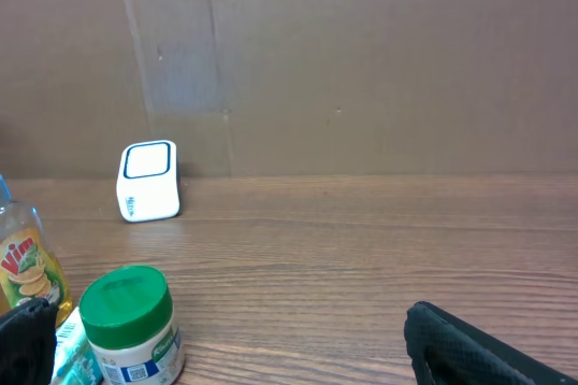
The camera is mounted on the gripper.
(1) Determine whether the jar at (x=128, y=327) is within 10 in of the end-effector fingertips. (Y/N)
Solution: Y.
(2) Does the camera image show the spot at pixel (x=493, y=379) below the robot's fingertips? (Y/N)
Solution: Y.
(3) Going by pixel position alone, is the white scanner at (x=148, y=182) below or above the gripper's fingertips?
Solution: Above.
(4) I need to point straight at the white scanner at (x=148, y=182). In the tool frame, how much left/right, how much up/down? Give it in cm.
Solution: left: 13.8; down: 13.3
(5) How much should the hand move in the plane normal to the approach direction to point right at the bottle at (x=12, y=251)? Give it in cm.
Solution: left: 20.0; down: 10.3
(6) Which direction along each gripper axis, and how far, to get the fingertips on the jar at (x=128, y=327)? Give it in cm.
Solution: left: 7.7; down: 11.3; forward: 10.5
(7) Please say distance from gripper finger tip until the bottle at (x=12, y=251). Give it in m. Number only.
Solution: 0.288
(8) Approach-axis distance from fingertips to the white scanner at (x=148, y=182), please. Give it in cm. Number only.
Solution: 40.3
